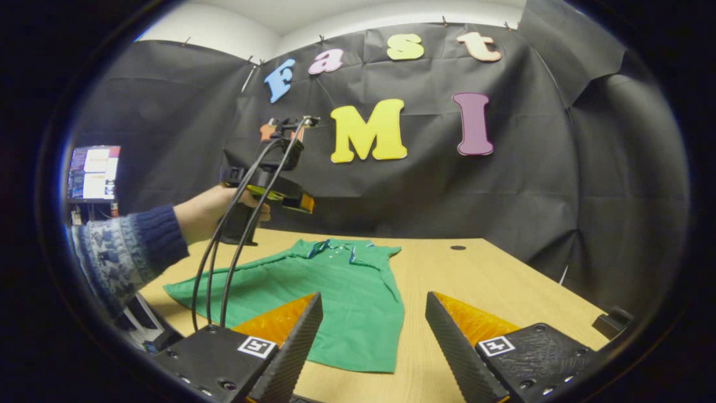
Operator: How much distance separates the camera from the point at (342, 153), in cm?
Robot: Approximately 90.6 cm.
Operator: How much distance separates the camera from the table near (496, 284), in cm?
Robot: Approximately 33.5 cm.
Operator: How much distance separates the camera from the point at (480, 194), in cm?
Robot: Approximately 71.8 cm.
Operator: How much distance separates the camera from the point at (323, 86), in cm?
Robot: Approximately 95.7 cm.
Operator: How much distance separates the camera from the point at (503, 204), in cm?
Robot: Approximately 67.3 cm.
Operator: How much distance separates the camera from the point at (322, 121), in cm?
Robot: Approximately 95.0 cm.
